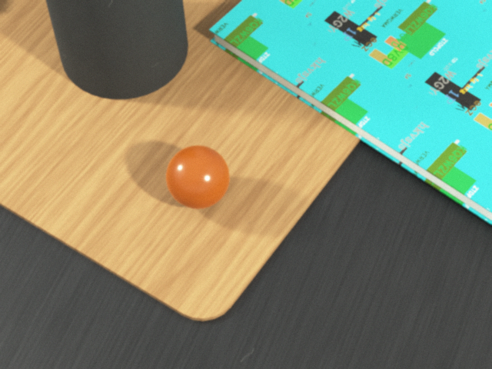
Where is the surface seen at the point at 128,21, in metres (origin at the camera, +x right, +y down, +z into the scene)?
(-0.057, -0.079, 0.605)

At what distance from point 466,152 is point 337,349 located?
120 mm

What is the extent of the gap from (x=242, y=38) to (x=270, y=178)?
85mm

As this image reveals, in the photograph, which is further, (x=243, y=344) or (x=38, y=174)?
(x=38, y=174)

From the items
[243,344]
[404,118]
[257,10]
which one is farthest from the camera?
[257,10]

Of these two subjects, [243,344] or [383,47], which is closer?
[243,344]

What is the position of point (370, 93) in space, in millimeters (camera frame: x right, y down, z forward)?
(63, -46, 636)

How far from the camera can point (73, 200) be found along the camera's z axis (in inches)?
24.36

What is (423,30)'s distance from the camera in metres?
0.66

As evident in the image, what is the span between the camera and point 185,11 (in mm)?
685

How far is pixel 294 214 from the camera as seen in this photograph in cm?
60.9

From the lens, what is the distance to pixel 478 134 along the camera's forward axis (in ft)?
2.03

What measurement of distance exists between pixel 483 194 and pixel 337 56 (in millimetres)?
110

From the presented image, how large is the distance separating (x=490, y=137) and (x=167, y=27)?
0.556 ft

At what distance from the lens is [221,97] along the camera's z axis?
2.136ft

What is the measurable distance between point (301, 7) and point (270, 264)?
0.501 ft

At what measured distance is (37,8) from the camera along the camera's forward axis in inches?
27.21

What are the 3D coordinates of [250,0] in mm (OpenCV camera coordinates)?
(3, -99, 674)

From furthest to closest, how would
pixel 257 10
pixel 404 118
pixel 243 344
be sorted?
pixel 257 10, pixel 404 118, pixel 243 344

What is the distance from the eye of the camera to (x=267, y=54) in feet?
2.14

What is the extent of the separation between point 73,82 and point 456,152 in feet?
0.67

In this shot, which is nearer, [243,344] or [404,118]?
[243,344]

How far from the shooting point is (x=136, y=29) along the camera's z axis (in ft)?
2.01
